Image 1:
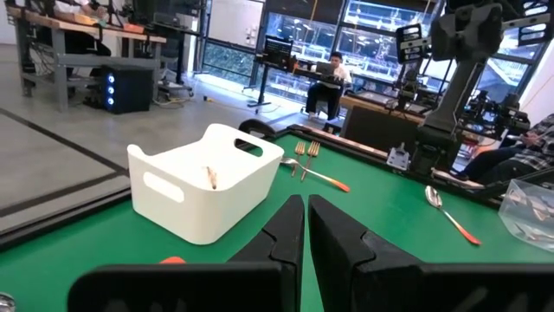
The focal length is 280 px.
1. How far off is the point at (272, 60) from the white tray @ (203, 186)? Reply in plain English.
The vector from the white tray @ (203, 186) to the point at (272, 60) has a length of 4.68m.
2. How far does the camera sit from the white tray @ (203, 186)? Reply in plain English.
The camera sees the white tray @ (203, 186) at a depth of 0.29m.
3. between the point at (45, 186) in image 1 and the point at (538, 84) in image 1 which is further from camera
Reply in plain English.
Of the point at (45, 186) in image 1 and the point at (538, 84) in image 1, the one with the larger depth is the point at (538, 84) in image 1.
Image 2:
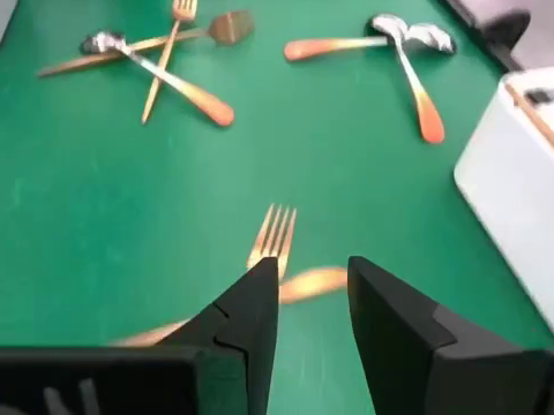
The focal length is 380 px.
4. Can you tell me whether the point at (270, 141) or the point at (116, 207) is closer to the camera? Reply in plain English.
Of the point at (116, 207) and the point at (270, 141), the one nearer the lens is the point at (116, 207).
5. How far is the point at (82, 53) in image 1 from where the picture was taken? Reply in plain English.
The scene depth at the point at (82, 53) in image 1 is 2.94m.
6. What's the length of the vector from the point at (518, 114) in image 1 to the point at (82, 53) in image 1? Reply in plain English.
A string stretched from the point at (518, 114) in image 1 to the point at (82, 53) in image 1 would measure 3.85m.
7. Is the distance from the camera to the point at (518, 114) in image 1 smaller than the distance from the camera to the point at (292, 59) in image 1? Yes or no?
yes
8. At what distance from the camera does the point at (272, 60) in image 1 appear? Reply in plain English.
Along the camera's viewing axis, the point at (272, 60) in image 1 is 4.66m out.
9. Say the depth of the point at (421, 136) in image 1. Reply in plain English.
In camera coordinates, the point at (421, 136) in image 1 has a depth of 0.69m.
